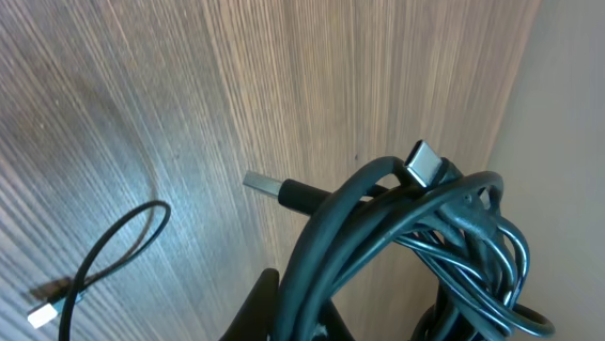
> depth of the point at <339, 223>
~3.2 inches
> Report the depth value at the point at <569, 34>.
~15.5 inches
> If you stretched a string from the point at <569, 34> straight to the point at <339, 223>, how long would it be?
~18.0 inches
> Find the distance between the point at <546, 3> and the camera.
~15.6 inches
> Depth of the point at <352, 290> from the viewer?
~19.4 inches
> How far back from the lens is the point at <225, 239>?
~11.6 inches
